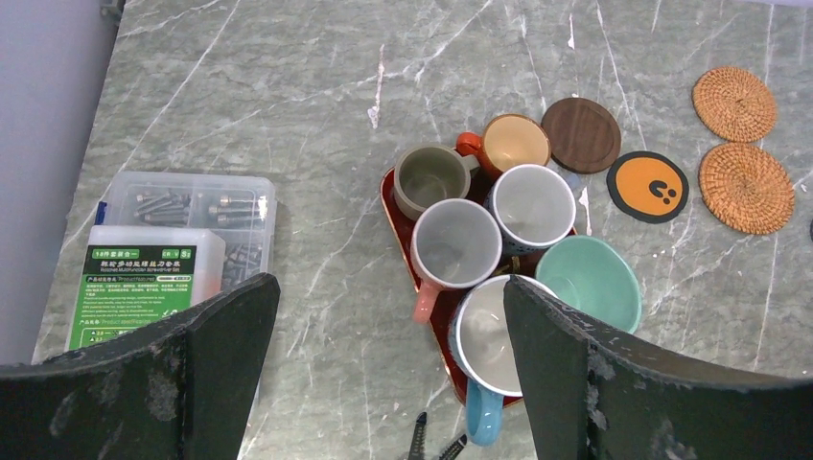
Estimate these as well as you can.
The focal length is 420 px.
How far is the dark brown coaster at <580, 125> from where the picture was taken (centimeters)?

44.9cm or so.

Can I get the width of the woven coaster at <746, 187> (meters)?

Probably around 0.111m.

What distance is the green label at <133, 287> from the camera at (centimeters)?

Estimated at 28.7cm.

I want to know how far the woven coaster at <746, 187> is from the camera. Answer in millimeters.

I'd say 450mm.

